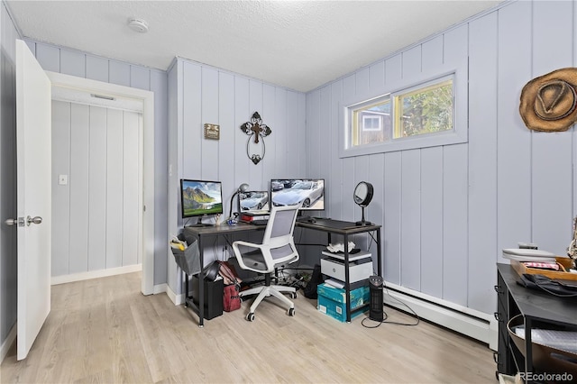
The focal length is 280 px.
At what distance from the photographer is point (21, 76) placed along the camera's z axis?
171cm

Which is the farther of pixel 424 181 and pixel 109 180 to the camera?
pixel 109 180

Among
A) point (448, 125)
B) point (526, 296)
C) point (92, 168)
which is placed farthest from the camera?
point (92, 168)

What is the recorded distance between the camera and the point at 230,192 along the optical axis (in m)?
3.06

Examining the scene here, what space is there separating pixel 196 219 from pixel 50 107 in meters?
1.52

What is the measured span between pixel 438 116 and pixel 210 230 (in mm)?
2184

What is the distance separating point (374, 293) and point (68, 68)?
3342mm

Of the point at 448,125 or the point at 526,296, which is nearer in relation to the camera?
the point at 526,296

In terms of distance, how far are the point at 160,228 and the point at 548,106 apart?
330cm

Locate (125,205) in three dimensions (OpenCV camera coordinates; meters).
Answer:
(-2.17, 0.17, 3.69)

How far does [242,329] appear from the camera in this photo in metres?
2.19

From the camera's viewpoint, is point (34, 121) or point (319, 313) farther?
point (319, 313)

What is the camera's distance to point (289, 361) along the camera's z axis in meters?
1.78

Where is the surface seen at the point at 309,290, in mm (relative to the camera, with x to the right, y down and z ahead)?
(217, 1010, 2836)

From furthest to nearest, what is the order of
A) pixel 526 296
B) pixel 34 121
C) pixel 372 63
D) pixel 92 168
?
pixel 92 168 → pixel 372 63 → pixel 34 121 → pixel 526 296

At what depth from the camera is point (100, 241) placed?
11.5ft

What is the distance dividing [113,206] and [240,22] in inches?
112

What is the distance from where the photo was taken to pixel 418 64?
7.80ft

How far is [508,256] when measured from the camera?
1452 mm

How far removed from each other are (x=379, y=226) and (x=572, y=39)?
1.73 metres

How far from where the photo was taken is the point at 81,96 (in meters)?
3.16

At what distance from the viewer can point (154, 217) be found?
2.87 m

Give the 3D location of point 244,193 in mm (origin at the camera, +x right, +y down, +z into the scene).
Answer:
(-481, 15, 3049)
